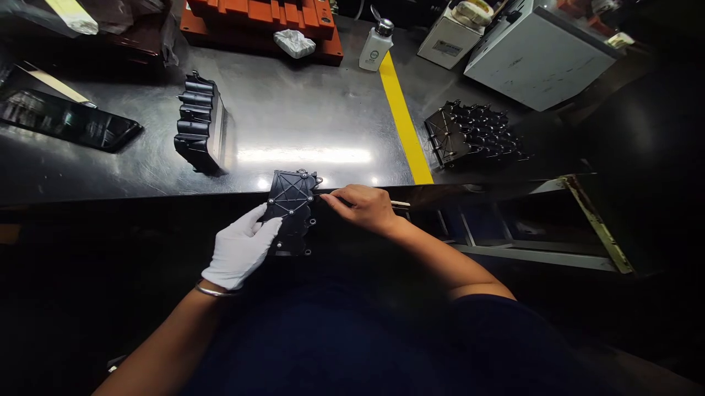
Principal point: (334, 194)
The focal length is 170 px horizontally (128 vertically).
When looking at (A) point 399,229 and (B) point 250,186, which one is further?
(B) point 250,186

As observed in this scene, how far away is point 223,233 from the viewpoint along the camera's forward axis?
216mm

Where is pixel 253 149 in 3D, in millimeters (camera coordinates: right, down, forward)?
(-149, -111, 320)

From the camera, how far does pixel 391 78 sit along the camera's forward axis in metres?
0.467

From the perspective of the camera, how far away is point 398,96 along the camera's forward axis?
453mm

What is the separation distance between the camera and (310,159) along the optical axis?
1.111ft

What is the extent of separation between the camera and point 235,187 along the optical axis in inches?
11.57

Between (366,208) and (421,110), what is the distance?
438mm

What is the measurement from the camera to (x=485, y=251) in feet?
2.199

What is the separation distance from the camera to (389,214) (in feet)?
0.840

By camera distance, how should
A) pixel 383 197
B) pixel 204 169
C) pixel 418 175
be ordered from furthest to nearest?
1. pixel 418 175
2. pixel 204 169
3. pixel 383 197

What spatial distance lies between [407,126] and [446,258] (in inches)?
15.24

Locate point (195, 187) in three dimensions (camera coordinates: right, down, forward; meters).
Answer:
(-0.224, -0.015, 0.281)

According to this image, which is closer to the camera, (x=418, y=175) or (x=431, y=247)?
(x=431, y=247)

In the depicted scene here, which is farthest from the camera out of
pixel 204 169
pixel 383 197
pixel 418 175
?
pixel 418 175

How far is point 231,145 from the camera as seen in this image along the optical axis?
13.64 inches

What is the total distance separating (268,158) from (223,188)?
10.3cm

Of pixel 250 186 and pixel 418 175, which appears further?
pixel 418 175

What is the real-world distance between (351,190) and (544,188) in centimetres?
67.3

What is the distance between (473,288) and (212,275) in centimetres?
35.0

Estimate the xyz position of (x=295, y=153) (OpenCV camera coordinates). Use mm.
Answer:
(-75, -106, 335)

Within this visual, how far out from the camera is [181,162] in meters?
0.285

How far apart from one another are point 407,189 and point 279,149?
2.137 feet
